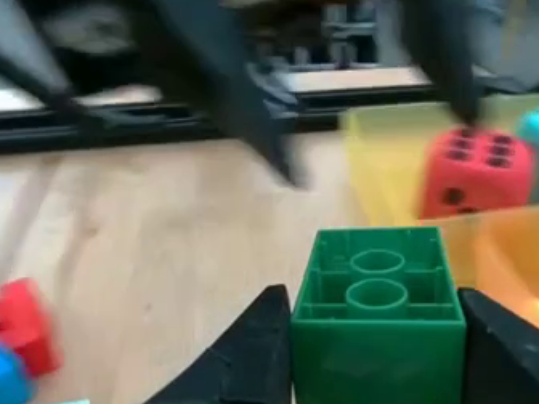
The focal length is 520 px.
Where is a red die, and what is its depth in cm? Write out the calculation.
Position in the image: (483, 162)
Opposite edges: (427, 173), (536, 173)
Apparent span = 536 - 427 = 109 px
Actual span ~ 8.0 cm
Distance = focal length * actual span / apparent span = 520 * 8.0 / 109 = 38.2 cm
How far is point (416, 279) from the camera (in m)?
0.106
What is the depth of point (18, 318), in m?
0.324
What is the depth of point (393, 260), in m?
0.112
